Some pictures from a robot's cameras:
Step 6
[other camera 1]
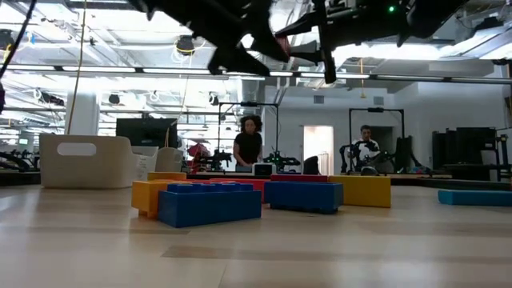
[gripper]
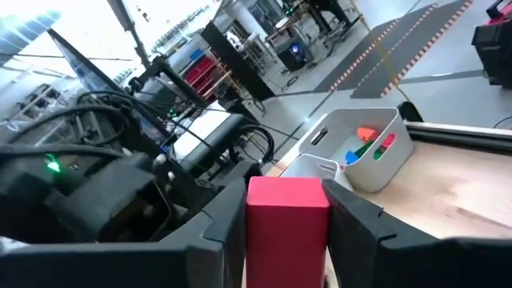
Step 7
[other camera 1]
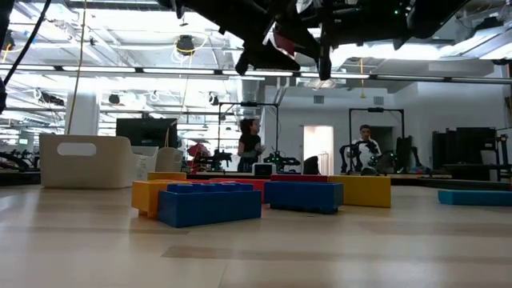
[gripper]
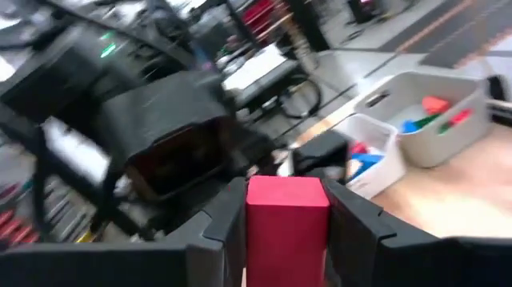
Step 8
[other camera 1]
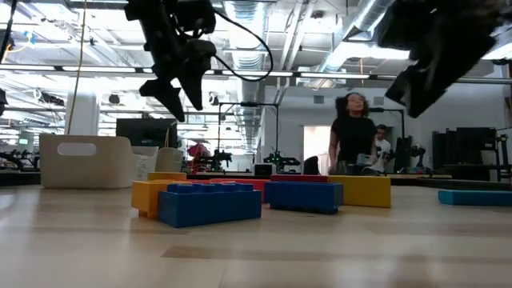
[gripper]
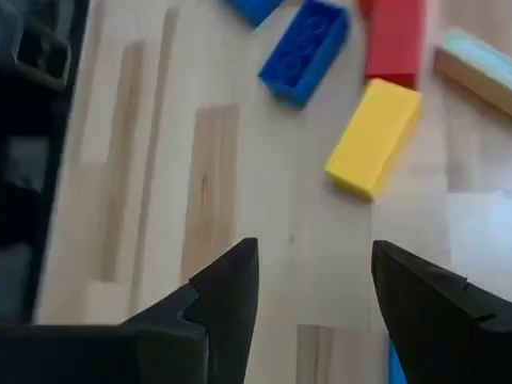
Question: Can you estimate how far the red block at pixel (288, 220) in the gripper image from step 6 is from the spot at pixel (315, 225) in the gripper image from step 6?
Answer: 0.9 cm

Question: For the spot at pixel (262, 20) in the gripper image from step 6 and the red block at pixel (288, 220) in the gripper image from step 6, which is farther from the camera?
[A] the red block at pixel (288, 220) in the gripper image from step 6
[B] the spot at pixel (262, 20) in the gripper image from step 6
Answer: [B] the spot at pixel (262, 20) in the gripper image from step 6

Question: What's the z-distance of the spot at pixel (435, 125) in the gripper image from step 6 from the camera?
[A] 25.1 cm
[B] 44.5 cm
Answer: [B] 44.5 cm

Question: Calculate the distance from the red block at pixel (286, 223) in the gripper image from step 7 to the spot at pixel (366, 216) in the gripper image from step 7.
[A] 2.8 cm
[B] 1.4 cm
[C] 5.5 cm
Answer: [A] 2.8 cm

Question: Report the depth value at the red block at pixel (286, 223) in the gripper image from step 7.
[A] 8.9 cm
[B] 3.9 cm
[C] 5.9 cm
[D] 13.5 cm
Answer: [A] 8.9 cm

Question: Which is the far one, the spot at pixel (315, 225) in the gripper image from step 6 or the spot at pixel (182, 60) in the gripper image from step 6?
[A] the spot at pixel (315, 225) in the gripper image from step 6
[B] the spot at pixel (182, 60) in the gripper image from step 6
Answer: [B] the spot at pixel (182, 60) in the gripper image from step 6

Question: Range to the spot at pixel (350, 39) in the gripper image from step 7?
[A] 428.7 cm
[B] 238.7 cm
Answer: [A] 428.7 cm

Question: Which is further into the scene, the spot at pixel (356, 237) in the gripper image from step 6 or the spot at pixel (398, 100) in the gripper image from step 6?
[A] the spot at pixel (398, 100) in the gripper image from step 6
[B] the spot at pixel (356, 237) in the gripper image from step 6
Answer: [A] the spot at pixel (398, 100) in the gripper image from step 6

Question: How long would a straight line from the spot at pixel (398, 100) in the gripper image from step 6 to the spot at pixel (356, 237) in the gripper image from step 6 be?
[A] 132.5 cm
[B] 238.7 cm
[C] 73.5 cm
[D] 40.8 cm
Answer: [B] 238.7 cm

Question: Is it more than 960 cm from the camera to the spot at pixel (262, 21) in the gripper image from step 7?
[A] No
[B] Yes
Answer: [A] No

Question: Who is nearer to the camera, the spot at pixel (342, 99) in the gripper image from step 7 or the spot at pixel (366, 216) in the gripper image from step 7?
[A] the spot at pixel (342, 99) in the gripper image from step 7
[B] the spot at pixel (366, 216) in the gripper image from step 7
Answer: [B] the spot at pixel (366, 216) in the gripper image from step 7

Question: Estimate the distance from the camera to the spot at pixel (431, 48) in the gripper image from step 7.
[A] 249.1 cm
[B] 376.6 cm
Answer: [A] 249.1 cm

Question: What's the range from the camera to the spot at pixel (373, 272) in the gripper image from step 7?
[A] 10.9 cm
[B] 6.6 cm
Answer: [B] 6.6 cm

